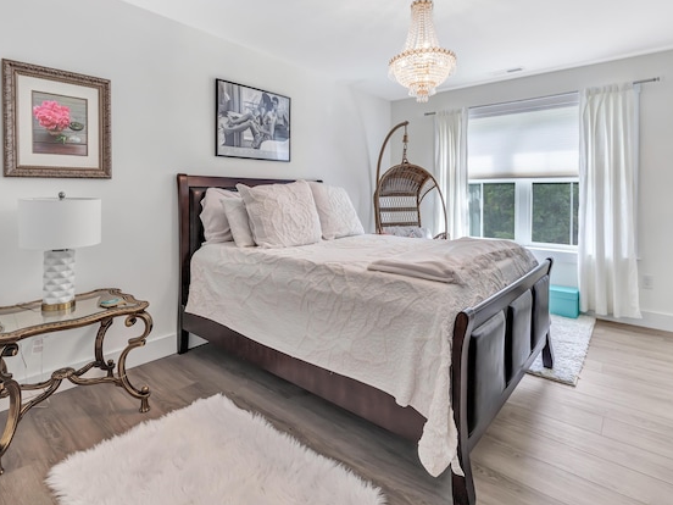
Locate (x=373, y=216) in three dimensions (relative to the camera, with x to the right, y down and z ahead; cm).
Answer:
(47, -45, 488)

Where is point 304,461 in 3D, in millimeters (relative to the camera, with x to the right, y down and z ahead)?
(-140, 907, 1686)

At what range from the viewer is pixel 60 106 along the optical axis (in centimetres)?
223

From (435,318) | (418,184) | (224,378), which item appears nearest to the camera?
(435,318)

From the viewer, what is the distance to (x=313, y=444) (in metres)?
1.84

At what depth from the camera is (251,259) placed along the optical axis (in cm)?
236

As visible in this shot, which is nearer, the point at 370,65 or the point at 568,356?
the point at 568,356

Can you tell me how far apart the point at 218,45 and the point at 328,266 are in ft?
7.18

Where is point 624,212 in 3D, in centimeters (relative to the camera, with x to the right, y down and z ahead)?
(259, -36, 348)

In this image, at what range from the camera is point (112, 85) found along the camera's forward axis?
245cm

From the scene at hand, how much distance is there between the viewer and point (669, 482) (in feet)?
5.21

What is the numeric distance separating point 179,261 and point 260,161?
1.15 metres

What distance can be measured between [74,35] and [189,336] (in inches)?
82.5

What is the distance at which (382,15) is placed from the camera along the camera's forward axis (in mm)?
2644

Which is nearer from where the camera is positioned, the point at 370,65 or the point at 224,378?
the point at 224,378

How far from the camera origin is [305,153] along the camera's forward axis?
12.8 feet

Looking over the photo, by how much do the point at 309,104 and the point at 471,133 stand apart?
191cm

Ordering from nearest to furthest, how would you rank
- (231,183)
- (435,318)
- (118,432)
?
(435,318), (118,432), (231,183)

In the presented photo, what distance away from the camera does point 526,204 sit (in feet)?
13.7

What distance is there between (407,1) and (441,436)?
98.1 inches

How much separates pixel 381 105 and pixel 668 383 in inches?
156

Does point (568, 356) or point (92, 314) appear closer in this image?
point (92, 314)

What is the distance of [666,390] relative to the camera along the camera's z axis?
2349 mm
